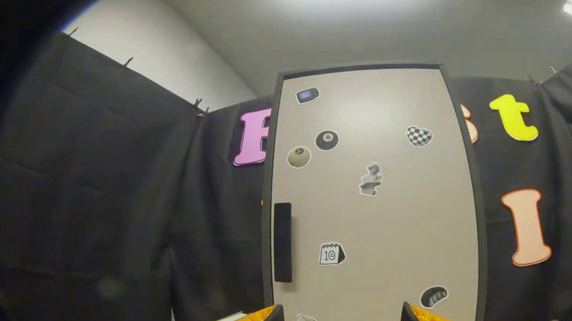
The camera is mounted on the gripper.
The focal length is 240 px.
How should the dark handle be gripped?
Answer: Close the fingers around its sides and pull gently and steadily.
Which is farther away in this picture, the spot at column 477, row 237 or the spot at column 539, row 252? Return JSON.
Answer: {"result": "spot at column 539, row 252"}
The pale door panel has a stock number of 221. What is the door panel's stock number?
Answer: The door panel's stock number is 221.
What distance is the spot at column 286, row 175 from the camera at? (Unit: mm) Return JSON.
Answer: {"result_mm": 444}
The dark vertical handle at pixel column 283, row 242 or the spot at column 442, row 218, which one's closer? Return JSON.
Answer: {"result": "spot at column 442, row 218"}
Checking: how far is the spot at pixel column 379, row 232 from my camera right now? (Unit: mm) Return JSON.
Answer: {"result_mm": 340}
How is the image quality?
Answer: The image is somewhat soft and hazy, with a dark blurred area in the upper left corner.
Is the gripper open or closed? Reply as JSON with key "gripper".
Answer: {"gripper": "open"}
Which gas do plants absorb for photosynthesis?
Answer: Plants absorb carbon dioxide for photosynthesis.
